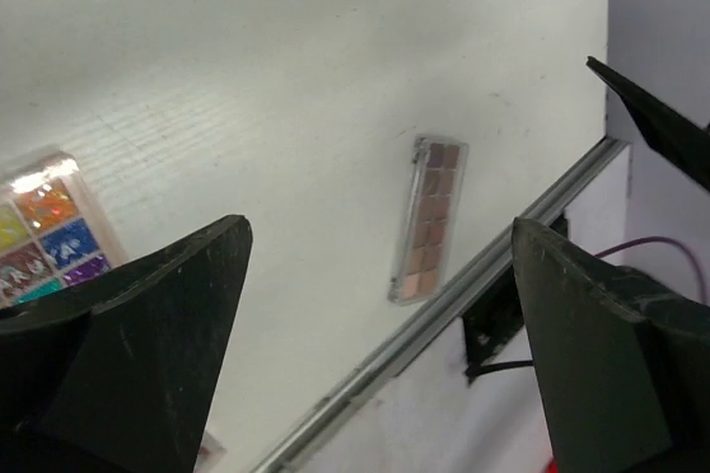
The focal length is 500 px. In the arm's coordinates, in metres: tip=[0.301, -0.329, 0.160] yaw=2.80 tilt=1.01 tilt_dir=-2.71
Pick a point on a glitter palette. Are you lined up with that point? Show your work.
Glitter palette: at (56, 238)
Where the gripper would land, going straight down: (170, 160)
Error right in the image ≈ -0.052 m
Error up in the image ≈ -0.024 m
Image right, in the arm's axes = (cos(yaw), sin(yaw)) = (cos(2.80), sin(2.80)) = (-0.942, 0.335)
Image up, in the arm's axes = (-sin(yaw), cos(yaw)) = (-0.335, -0.942)
Move = error right × image right + error up × image up = -0.052 × (-0.942, 0.335) + (-0.024) × (-0.335, -0.942) = (0.057, 0.005) m
Target = tip + move = (0.301, -0.329) + (0.057, 0.005) = (0.358, -0.324) m
Distance to move = √(0.057² + 0.005²) = 0.057 m
Lined up (within 0.02 m)? 0.057 ≥ 0.02, so no
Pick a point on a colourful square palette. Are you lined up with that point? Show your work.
Colourful square palette: at (440, 155)
Where the gripper would land, going straight down: (170, 160)
Error right in the image ≈ 0.204 m
Error up in the image ≈ -0.030 m
Image right, in the arm's axes = (cos(yaw), sin(yaw)) = (cos(2.80), sin(2.80)) = (-0.942, 0.335)
Image up, in the arm's axes = (-sin(yaw), cos(yaw)) = (-0.335, -0.942)
Move = error right × image right + error up × image up = 0.204 × (-0.942, 0.335) + (-0.030) × (-0.335, -0.942) = (-0.182, 0.097) m
Target = tip + move = (0.301, -0.329) + (-0.182, 0.097) = (0.119, -0.232) m
Distance to move = √((-0.182)² + 0.097²) = 0.206 m
Lined up (within 0.02 m)? 0.206 ≥ 0.02, so no
